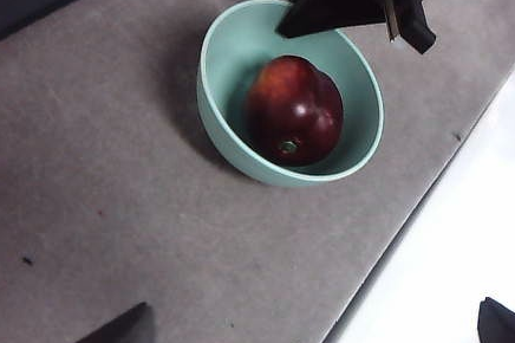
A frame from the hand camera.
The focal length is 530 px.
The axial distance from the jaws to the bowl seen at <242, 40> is 24.6 centimetres.
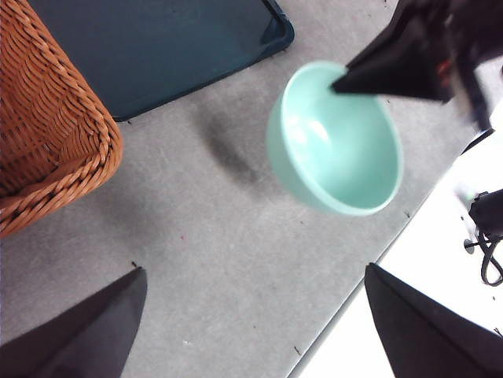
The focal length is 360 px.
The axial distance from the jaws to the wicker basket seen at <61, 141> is 14.8 centimetres.
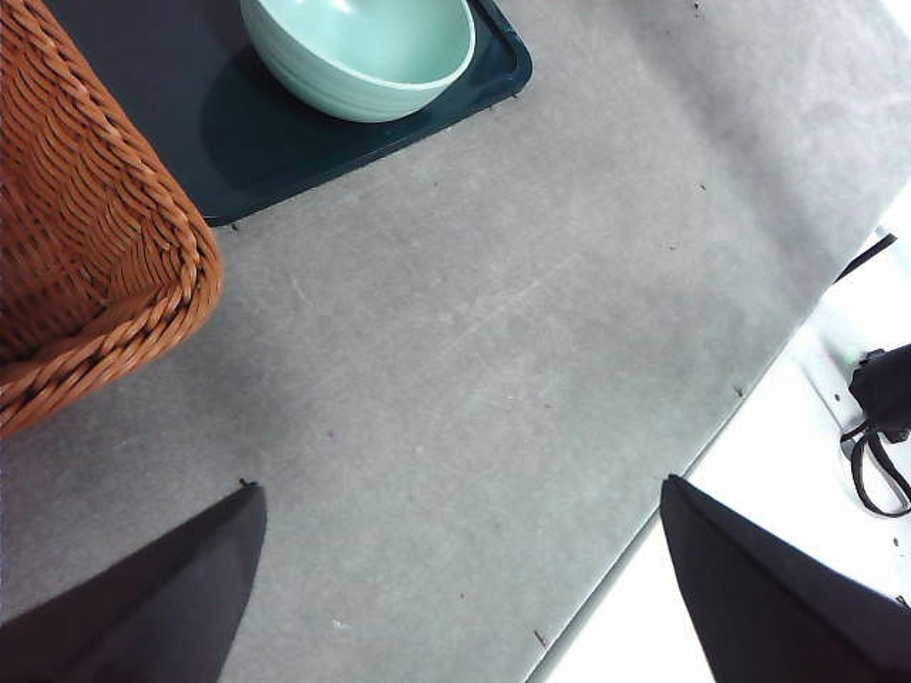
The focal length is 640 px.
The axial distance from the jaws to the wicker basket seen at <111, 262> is 14.8 centimetres.
